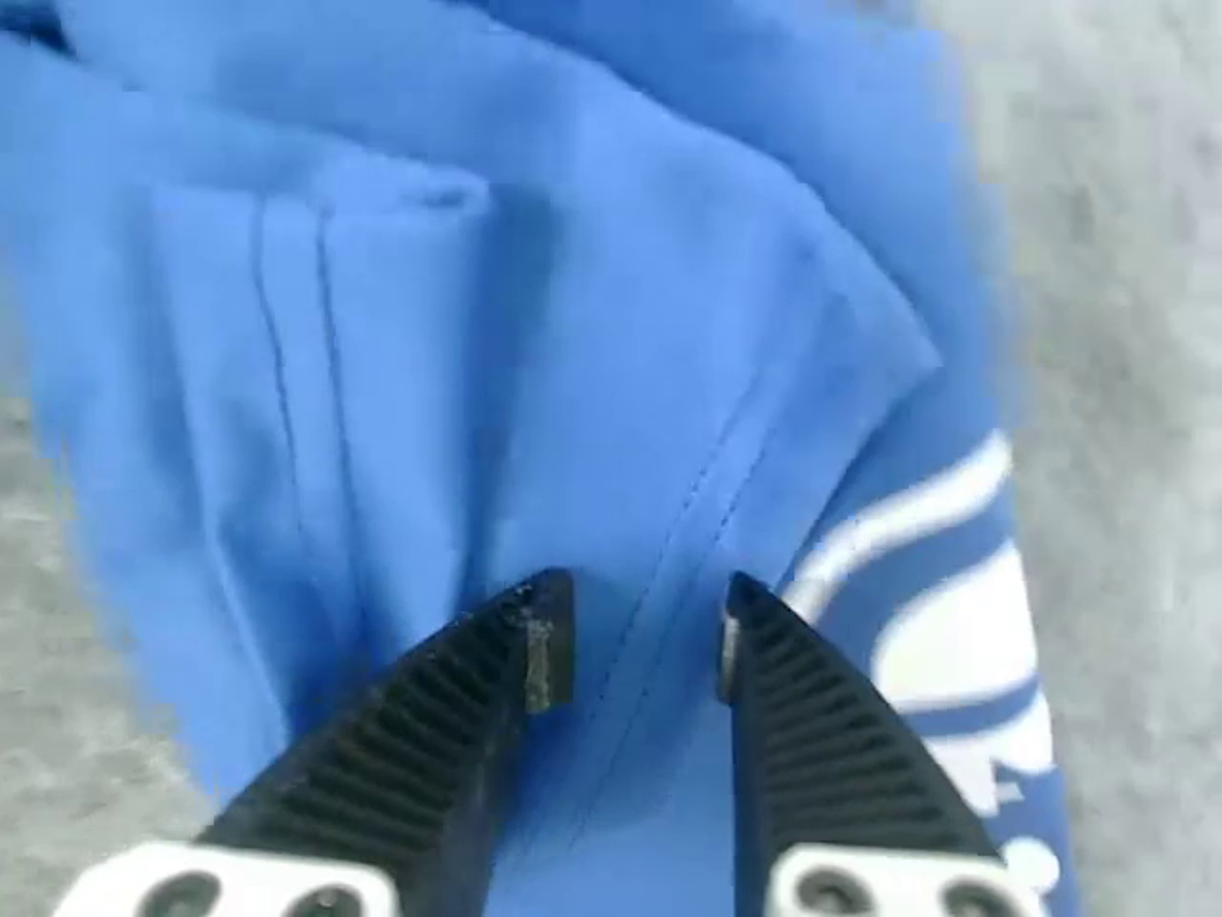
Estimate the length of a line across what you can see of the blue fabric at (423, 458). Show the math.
Actual span ≈ 13.3 cm
Edges: (67, 458), (1009, 458)
Span in the image = 1009 − 67 = 942 px
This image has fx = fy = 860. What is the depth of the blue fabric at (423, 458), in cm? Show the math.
Depth = focal length × actual span ÷ span in the image = 860 × 13.3 ÷ 942 = 12.1 cm
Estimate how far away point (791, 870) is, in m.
0.073
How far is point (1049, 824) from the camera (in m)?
0.139
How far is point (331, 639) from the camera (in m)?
0.128
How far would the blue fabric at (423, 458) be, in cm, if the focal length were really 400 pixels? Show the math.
Depth = focal length × actual span ÷ span in the image = 400 × 13.3 ÷ 942 = 5.6 cm
